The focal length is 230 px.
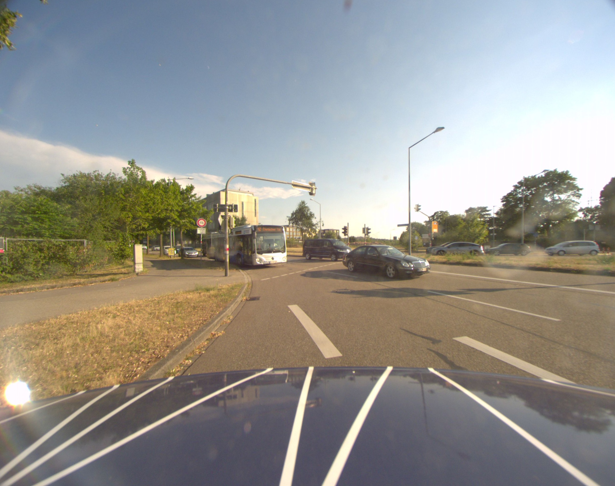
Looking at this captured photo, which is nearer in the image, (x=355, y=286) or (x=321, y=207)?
(x=355, y=286)

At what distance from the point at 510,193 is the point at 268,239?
78857mm

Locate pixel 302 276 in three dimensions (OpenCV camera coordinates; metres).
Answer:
(-0.25, 1.76, 12.03)

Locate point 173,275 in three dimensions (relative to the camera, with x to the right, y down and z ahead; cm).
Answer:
(-726, 179, 1276)

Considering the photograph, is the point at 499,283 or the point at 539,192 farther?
the point at 539,192

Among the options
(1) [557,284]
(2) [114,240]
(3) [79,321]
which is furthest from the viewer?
(2) [114,240]

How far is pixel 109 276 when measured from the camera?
12.2 m

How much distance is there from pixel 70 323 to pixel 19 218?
38.7 ft

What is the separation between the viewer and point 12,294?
7.84m

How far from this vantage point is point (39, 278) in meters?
10.7

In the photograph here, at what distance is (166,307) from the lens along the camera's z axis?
6.37 meters

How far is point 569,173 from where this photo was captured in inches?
2199

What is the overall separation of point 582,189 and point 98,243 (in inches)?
3687

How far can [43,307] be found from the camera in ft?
20.7

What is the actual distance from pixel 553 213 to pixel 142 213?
303 feet

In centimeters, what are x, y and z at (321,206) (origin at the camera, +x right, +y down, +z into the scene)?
(282, -711, 4607)

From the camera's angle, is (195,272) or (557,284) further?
(195,272)

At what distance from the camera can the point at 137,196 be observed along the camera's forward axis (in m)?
19.1

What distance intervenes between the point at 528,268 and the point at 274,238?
14.3 m

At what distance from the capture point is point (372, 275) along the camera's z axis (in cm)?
1199

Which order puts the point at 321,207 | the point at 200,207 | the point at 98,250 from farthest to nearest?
the point at 321,207
the point at 200,207
the point at 98,250

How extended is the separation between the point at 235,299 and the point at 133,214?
17685 millimetres

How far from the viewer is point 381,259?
1085 centimetres
